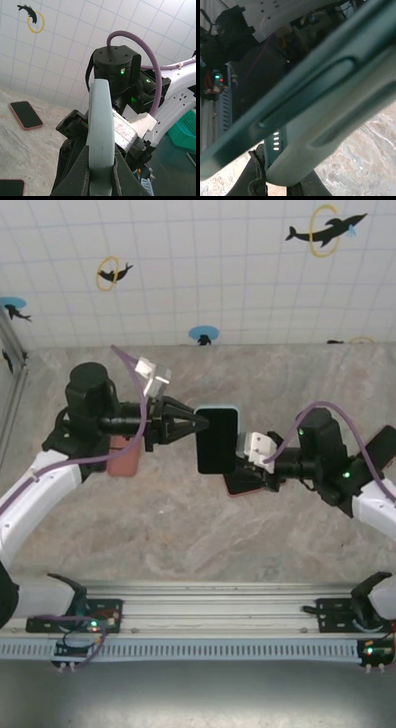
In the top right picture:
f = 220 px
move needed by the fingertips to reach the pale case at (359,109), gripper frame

2.0 centimeters to the right, 4.1 centimeters up, 2.5 centimeters back

